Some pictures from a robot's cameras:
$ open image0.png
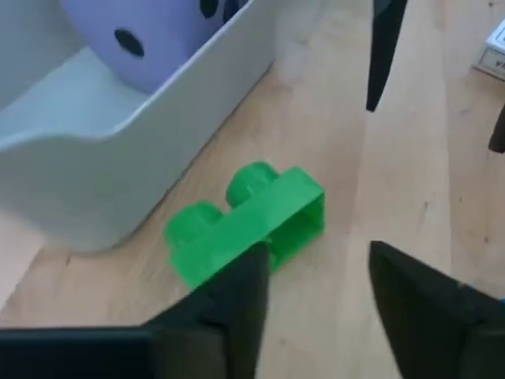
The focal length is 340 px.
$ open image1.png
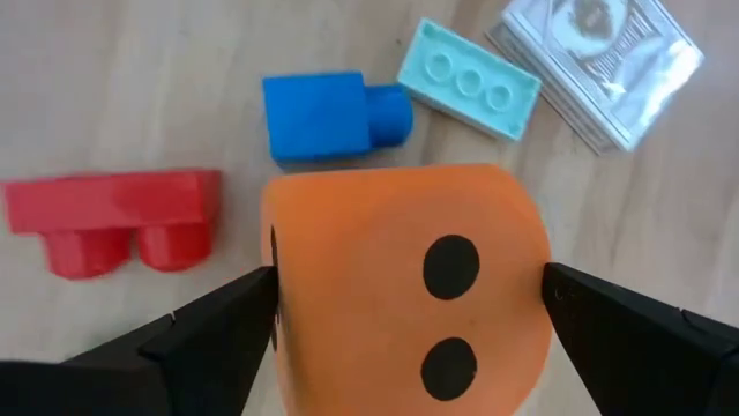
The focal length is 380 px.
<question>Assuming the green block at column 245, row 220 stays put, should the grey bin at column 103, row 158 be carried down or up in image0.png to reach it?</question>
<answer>down</answer>
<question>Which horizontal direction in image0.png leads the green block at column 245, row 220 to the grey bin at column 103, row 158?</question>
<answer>left</answer>
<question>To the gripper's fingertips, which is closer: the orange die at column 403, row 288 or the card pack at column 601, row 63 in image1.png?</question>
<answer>orange die</answer>
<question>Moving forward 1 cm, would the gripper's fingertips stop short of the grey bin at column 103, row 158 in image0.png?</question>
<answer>Yes.</answer>
